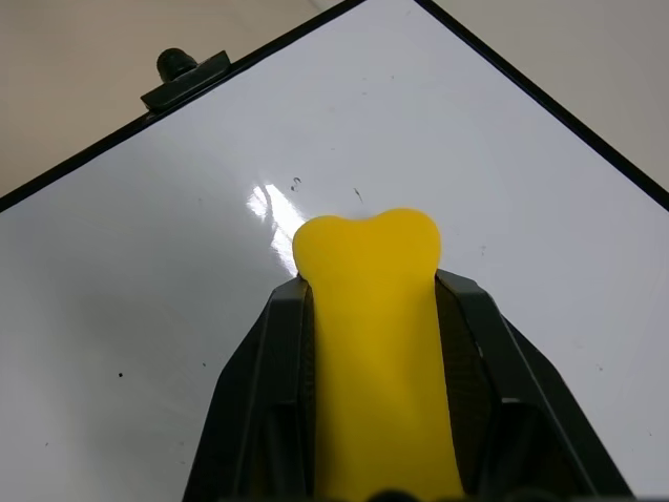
1. I need to know if the point at (119, 322) is closer than 80 mm to the camera. Write 1 for yes and 0 for no.
0
2. how far away is the point at (417, 341) from the camera in this shot
Answer in millimeters.
Around 89 mm
3. At what distance from the camera does the point at (513, 224) appear (millimeters)?
Around 111 mm
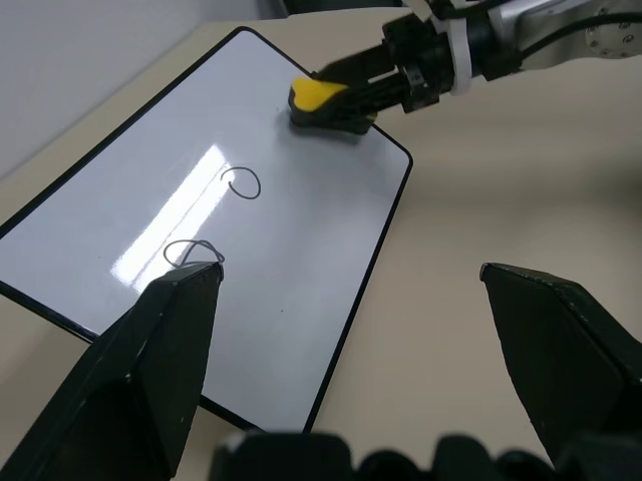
4. I need to know if the point at (521, 28) is closer than 120 mm to the camera. Write 1 for yes and 0 for no.
0
5. how far away is the point at (202, 156) from the camera in this shot
Answer in millimeters.
Around 261 mm
6. At what distance from the camera does the point at (346, 317) appear (millimeters)?
Around 266 mm
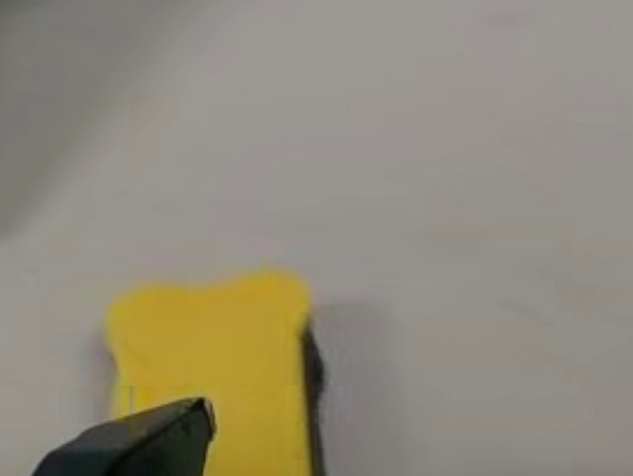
7. I need to know if the point at (5, 236) is closer than 270 mm to the camera. Write 1 for yes and 0 for no.
1
8. how far away is the point at (255, 444) from the camera in this shot
Answer in millimeters.
Around 140 mm
9. At what distance from the camera does the point at (232, 347) appear (millimeters)?
Around 152 mm
